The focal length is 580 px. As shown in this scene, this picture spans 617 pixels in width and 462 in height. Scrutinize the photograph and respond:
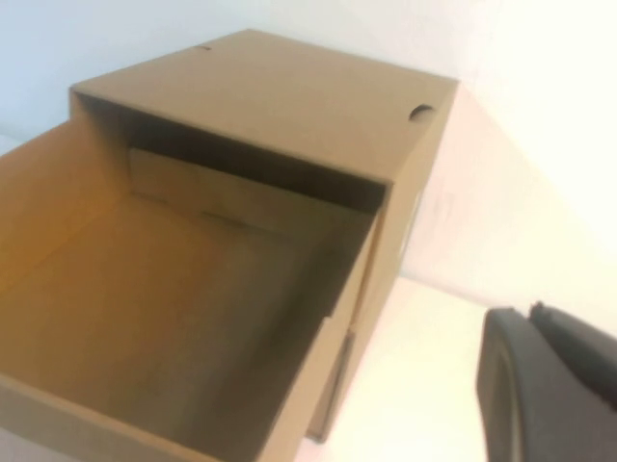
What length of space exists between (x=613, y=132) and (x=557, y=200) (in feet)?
0.33

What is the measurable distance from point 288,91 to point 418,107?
0.426 ft

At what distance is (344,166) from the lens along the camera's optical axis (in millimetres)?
423

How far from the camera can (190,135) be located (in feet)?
1.71

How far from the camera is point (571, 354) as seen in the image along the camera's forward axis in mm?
94

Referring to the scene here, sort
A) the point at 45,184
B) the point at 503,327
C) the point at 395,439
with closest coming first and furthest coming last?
the point at 503,327, the point at 45,184, the point at 395,439

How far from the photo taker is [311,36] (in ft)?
2.32

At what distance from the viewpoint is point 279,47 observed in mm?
676

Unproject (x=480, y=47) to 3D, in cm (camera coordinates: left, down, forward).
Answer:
(-19.8, -21.1, 64.9)

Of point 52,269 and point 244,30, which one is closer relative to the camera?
point 52,269

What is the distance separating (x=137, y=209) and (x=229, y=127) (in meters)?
0.17

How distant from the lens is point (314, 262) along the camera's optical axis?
0.55m

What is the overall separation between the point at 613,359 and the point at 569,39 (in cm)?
61.5

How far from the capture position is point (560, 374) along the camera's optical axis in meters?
0.09

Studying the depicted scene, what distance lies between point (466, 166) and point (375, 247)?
32.5 cm

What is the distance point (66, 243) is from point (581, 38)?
0.55m

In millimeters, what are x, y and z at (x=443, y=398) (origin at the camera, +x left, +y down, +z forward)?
(-158, 179, 648)

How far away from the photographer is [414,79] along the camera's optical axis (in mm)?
649

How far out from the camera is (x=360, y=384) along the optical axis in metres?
0.65

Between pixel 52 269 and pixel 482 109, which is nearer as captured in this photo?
pixel 52 269

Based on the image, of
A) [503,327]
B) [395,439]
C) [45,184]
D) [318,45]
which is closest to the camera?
[503,327]

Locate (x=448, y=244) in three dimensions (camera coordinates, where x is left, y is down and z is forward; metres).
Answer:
(-0.200, 0.010, 0.788)

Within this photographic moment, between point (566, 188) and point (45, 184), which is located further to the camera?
point (566, 188)
